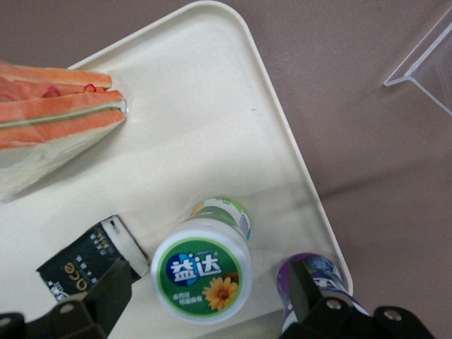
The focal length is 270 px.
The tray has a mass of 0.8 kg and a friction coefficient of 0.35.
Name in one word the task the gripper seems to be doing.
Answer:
Grasping
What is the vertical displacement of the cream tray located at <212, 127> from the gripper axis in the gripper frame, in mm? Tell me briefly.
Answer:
Offset is 78 millimeters up.
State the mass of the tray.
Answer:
The mass of the tray is 0.8 kg.
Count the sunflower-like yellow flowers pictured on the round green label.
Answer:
There is one yellow flower on the round green label.
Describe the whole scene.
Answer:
A pale tray on a brownish surface holds a wrapped sandwich, a small black packet and a white container with a round green label. A purple item sits near the tray's lower right edge, and part of a clear plastic object shows at the upper right. Dark gripper fingers reach in from the bottom.
